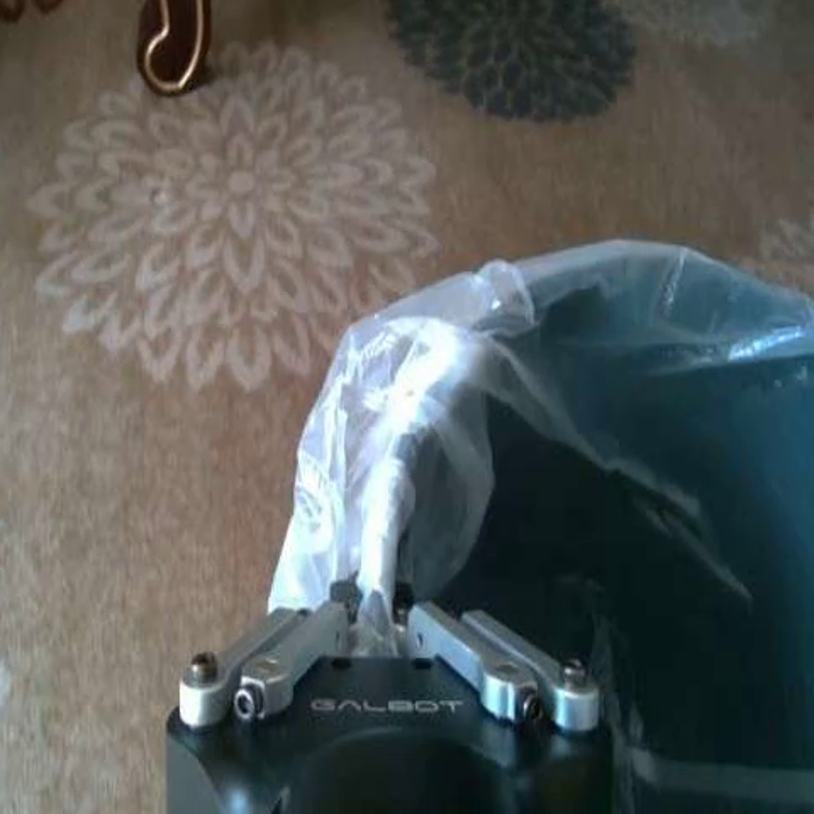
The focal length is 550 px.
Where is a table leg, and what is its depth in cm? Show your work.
Pixel: (173, 41)
Endpoints: (138, 48), (207, 48)
Size in pixels = 207 - 138 = 69 px
Physical size ≈ 8.3 cm
Distance from the camera = focal length × physical size / size in pixels = 550 × 8.3 / 69 = 66.2 cm
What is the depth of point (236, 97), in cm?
69.6
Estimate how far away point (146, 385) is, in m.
0.501
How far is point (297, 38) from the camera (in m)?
0.759
